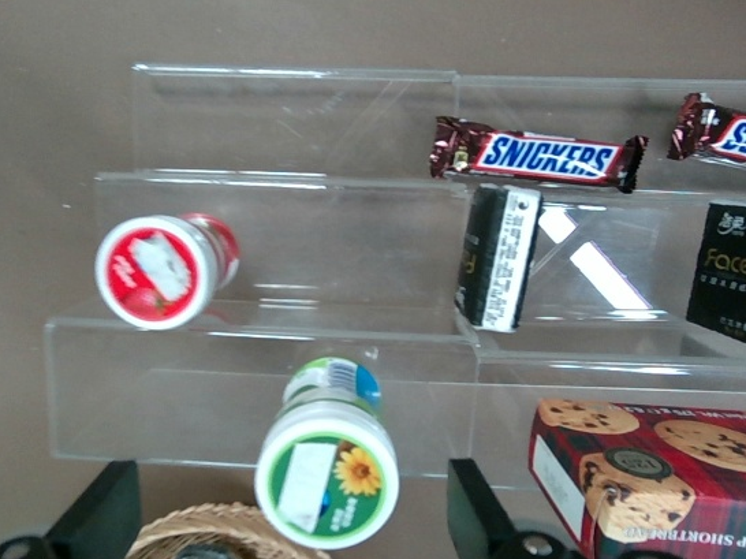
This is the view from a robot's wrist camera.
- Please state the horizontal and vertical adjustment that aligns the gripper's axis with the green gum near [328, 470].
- Right 0.9 centimetres and down 2.2 centimetres
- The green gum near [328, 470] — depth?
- About 19.6 centimetres
